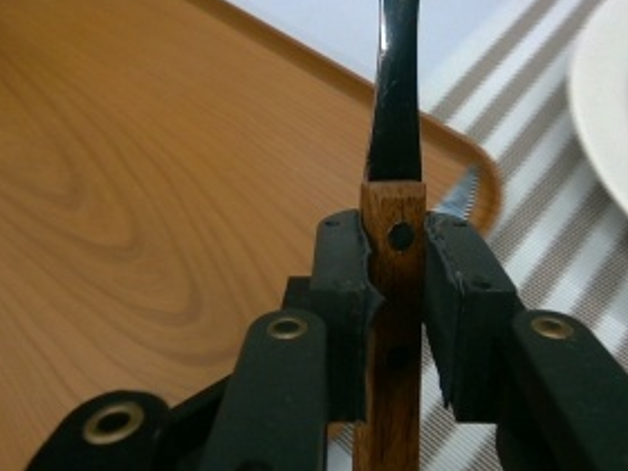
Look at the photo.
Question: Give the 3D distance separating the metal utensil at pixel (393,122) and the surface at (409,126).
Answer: 0.3 centimetres.

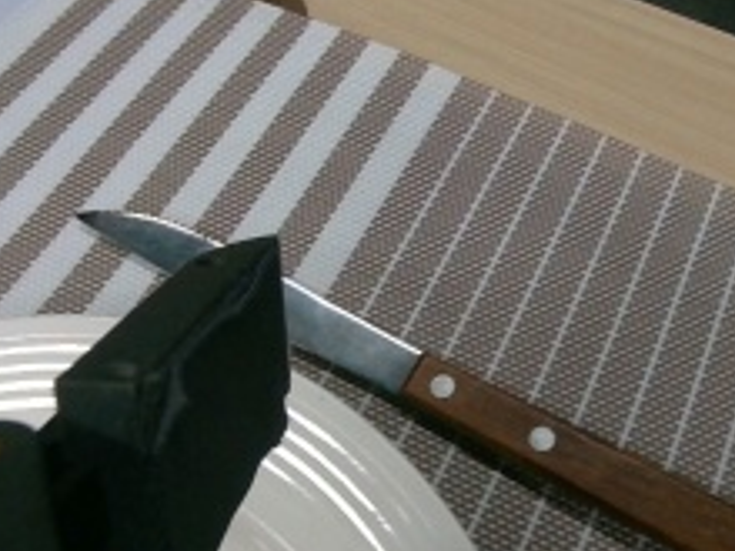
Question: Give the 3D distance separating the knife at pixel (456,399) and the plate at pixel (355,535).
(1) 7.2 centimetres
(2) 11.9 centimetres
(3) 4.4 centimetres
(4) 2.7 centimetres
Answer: 3

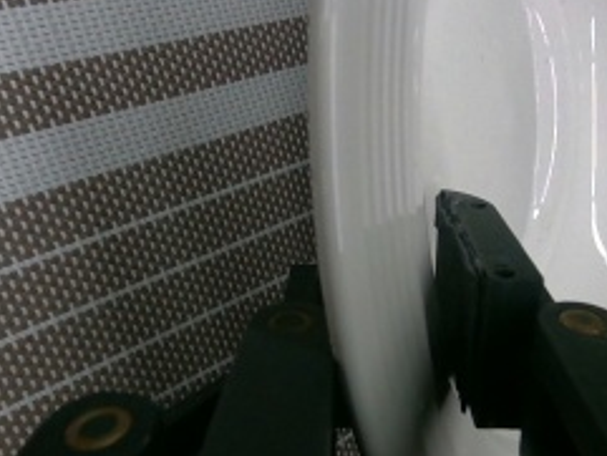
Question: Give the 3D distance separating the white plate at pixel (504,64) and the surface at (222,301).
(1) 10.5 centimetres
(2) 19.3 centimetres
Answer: 1

